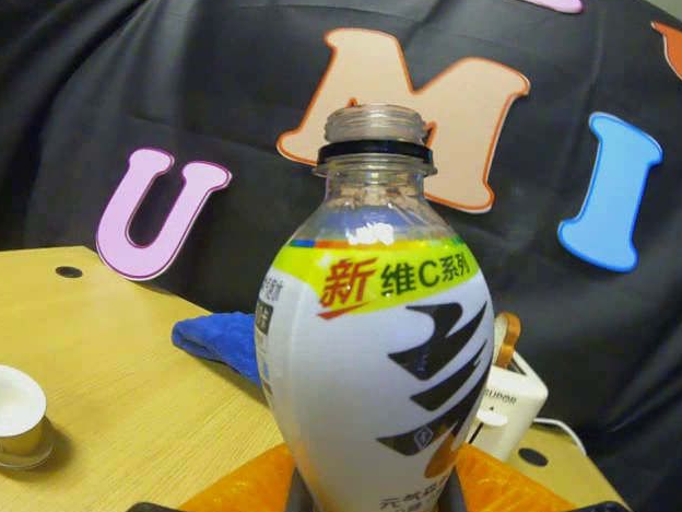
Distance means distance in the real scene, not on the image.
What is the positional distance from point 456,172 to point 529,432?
1.818 feet

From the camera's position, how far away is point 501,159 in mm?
526

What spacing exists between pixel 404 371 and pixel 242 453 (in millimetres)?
336

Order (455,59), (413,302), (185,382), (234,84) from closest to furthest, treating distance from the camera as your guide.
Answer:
(413,302)
(185,382)
(455,59)
(234,84)

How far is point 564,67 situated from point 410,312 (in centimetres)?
72.3

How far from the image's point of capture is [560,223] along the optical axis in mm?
498

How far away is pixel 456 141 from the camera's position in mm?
546

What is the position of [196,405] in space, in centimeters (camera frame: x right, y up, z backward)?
(-18.1, -19.8, -36.4)

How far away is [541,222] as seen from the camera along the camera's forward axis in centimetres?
50.8

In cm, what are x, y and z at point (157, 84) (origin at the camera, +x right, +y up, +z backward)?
(-44.9, 46.9, -66.5)

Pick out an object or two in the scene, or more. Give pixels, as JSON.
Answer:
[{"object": "uncapped water bottle", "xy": [376, 362]}]

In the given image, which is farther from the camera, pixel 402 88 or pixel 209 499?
pixel 402 88

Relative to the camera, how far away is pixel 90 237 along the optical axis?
73.2 cm

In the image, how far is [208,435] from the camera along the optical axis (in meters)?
0.31

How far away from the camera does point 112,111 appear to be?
0.66 metres

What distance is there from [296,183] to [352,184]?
0.57m

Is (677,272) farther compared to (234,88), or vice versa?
(234,88)

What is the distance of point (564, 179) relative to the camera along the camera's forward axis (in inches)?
19.41
